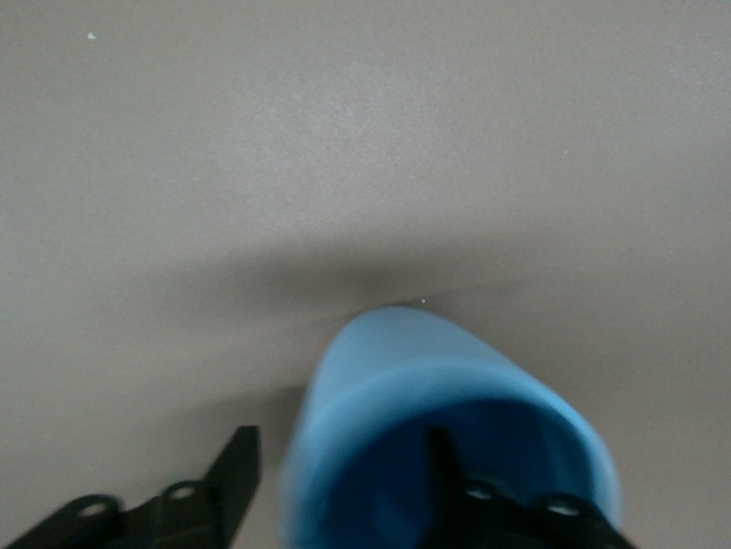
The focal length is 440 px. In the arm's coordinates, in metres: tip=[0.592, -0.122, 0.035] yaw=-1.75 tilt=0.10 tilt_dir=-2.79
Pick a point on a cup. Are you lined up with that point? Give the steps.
Cup: pixel (400, 365)
Spot straight below the gripper: (341, 447)
Gap right in the image: about 0.019 m
Gap up in the image: about 0.039 m
Image right, in the arm's axes = (cos(yaw), sin(yaw)) = (cos(-1.75), sin(-1.75)) = (-0.178, -0.984)
Image up, in the arm's axes = (-sin(yaw), cos(yaw)) = (0.984, -0.178)
Move = gap right * image right + gap up * image up = 0.019 * (-0.178, -0.984) + 0.039 * (0.984, -0.178) = (0.035, -0.026) m
Goal = tip + move = (0.592, -0.122) + (0.035, -0.026) = (0.627, -0.148) m
Length of the move = sqrt(0.035^2 + (-0.026)^2) = 0.044 m
Lined up (within 0.02 m)? 0.044 >= 0.02, so no
